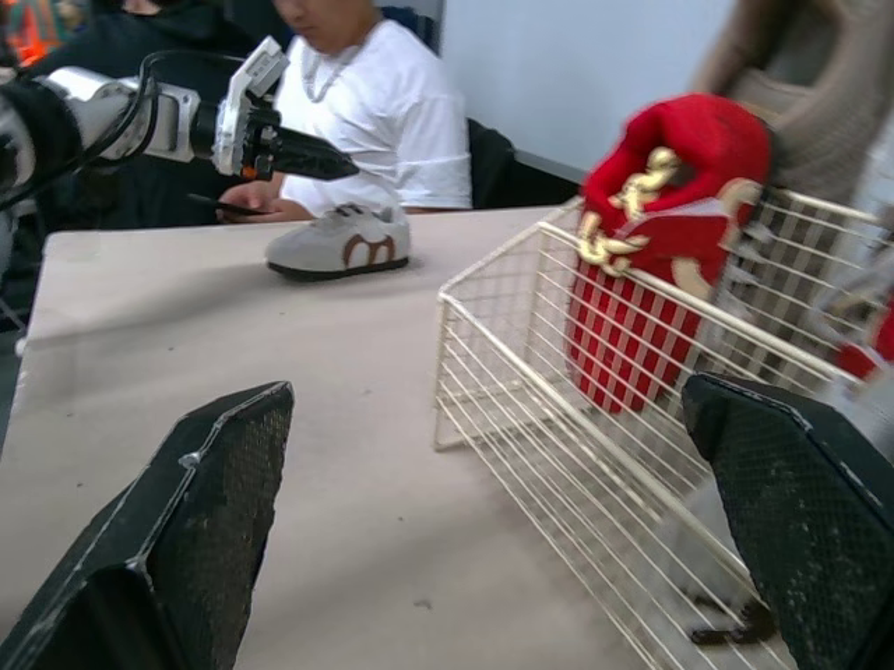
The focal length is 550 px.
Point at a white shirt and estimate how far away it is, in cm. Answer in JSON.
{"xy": [370, 127], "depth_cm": 98.9}
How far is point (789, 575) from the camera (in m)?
0.073
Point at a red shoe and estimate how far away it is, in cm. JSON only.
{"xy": [657, 250], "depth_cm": 23.8}
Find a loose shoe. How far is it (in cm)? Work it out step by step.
Pixel: (340, 239)
Endpoints: (266, 254), (408, 230)
Apparent size = √((408 - 266)² + (254 - 230)²) = 144 px
Real size ≈ 14.8 cm
Distance from the camera = focal length × real size / apparent size = 550 × 14.8 / 144 = 56.5 cm
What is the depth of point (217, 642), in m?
0.068
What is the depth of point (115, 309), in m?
0.464
